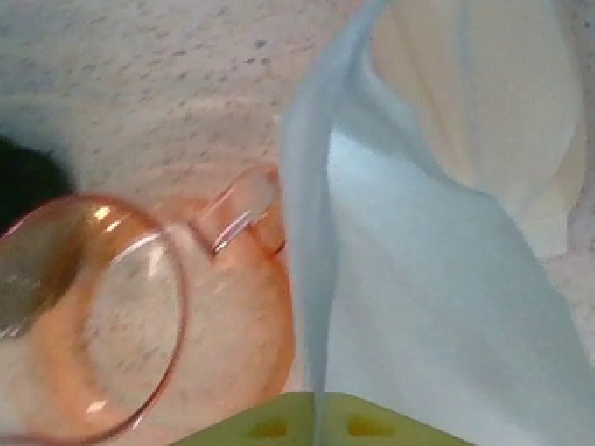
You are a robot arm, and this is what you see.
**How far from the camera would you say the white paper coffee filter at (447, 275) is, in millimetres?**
159 mm

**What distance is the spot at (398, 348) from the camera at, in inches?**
6.1 in

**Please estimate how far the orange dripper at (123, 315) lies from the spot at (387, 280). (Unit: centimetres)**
17.3 cm

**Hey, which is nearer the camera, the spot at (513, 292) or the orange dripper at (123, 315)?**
The spot at (513, 292)

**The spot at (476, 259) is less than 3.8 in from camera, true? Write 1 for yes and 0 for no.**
0

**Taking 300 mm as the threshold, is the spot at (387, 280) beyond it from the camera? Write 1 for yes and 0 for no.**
0

